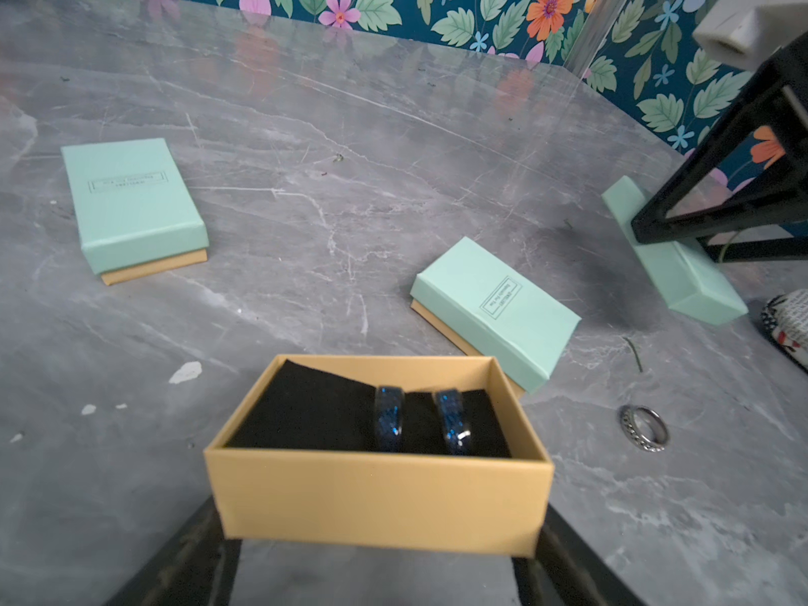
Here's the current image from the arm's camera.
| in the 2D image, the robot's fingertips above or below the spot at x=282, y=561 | above |
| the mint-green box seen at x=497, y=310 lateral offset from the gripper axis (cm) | 6.0 to the right |
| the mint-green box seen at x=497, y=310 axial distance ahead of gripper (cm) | 9.5 |
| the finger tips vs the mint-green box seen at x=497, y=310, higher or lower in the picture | lower |
